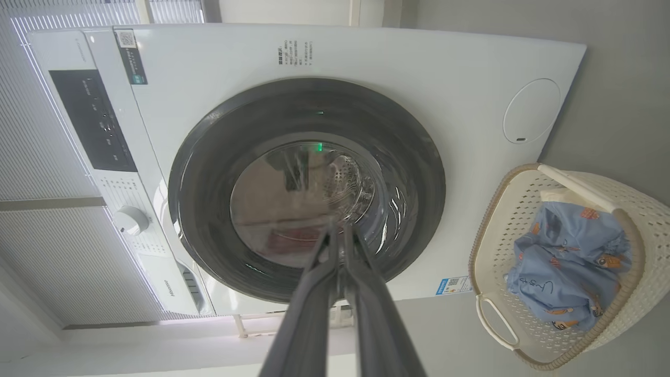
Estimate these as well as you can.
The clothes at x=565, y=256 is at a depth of 34.4 centimeters.
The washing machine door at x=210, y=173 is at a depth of 38.2 centimeters.
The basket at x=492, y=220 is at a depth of 44.9 centimeters.
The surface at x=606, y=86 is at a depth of 35.7 centimeters.
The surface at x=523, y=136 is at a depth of 43.1 centimeters.
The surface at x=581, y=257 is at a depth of 32.6 centimeters.
